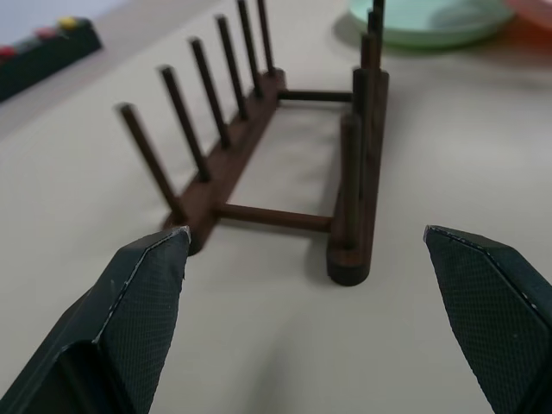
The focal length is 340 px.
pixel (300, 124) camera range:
28.3 cm.
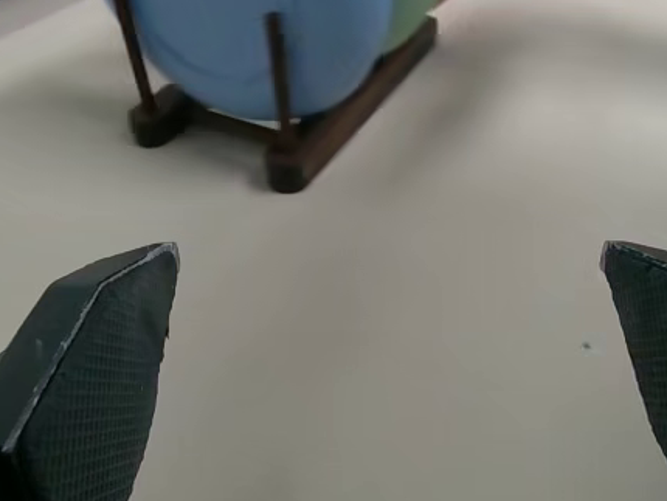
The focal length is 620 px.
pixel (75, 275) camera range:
7.9 cm.
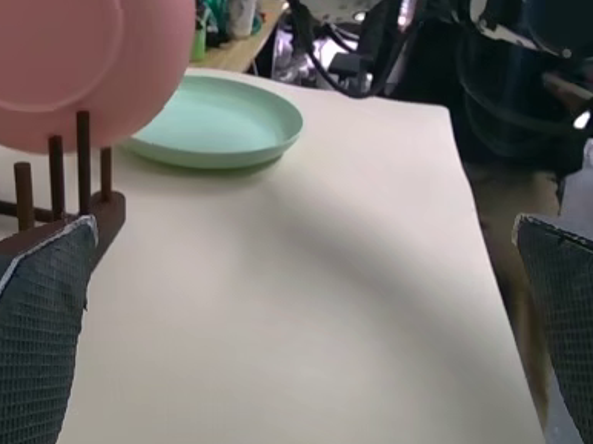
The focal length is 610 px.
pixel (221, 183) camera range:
47.7 cm.
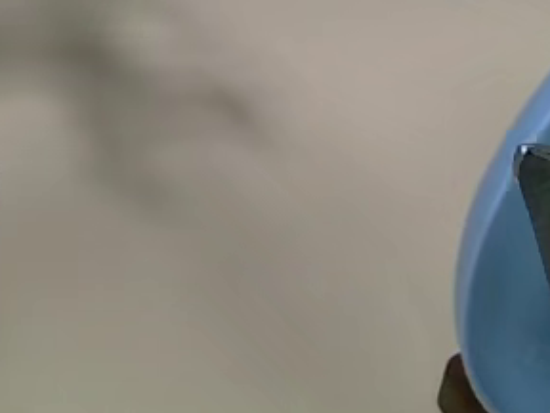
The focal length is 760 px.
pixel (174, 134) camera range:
44.1 cm.
